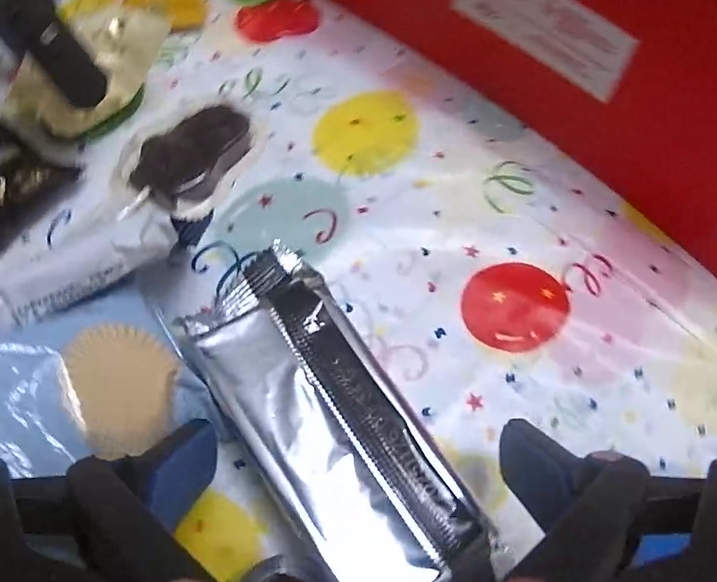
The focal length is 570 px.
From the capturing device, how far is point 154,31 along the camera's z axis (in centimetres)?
20.7

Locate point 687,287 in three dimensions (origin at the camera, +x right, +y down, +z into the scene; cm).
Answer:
(13.8, -0.2, 21.3)

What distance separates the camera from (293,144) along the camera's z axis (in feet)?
0.76

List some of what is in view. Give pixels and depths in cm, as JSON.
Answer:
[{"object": "silver packet", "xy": [351, 426], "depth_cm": 15.1}]

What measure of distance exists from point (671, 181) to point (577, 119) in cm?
4.8

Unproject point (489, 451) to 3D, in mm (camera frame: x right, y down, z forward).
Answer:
(42, 52, 176)

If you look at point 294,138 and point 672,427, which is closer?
point 672,427

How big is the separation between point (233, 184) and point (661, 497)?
18.7 cm

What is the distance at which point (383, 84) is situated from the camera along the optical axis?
0.25m

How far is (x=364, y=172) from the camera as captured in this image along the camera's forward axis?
22.7cm

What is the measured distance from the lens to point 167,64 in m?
0.25

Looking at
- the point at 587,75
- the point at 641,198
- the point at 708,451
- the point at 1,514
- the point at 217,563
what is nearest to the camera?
the point at 1,514

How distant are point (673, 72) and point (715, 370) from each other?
0.381 ft

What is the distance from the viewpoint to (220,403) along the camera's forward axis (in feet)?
0.52

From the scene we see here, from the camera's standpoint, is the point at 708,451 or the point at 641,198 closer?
the point at 708,451

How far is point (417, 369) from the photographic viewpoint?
188 mm

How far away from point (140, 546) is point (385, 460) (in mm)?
86

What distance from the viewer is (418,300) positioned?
201 millimetres
